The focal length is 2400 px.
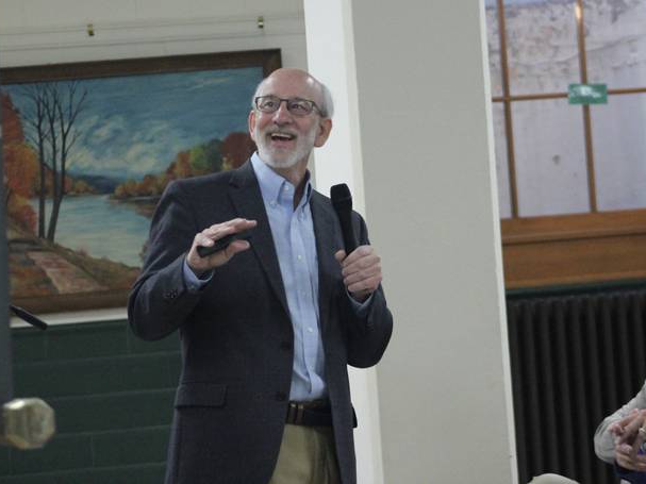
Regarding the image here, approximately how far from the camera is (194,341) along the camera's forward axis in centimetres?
473

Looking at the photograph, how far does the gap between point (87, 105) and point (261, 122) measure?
8206 mm

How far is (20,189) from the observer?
13103 millimetres

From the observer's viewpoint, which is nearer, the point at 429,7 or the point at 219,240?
the point at 219,240

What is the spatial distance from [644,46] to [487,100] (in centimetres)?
408

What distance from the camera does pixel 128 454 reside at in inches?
518

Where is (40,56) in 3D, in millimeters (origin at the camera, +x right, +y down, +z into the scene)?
(-1546, -1015, 13174)

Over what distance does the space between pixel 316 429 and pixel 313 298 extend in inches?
11.2

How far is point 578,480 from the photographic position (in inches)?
445

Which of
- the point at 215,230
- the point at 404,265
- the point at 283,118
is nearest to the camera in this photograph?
the point at 215,230

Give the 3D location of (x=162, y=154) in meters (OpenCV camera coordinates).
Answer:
(-0.88, -0.48, 13.20)

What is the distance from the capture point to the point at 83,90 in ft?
43.1

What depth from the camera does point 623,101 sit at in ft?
39.2

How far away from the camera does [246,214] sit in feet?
16.1

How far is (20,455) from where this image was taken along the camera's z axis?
12.9 m

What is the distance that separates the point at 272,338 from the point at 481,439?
3429mm

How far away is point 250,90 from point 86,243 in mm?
1248

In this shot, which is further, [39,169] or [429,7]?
[39,169]

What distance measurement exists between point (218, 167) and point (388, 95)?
5.40 metres

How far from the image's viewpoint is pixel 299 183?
200 inches

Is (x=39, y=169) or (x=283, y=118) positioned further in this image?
(x=39, y=169)

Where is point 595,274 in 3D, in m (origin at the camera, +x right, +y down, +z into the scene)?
(1.34, 0.16, 11.79)

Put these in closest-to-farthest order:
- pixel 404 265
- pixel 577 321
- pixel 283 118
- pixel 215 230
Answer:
pixel 215 230 < pixel 283 118 < pixel 404 265 < pixel 577 321
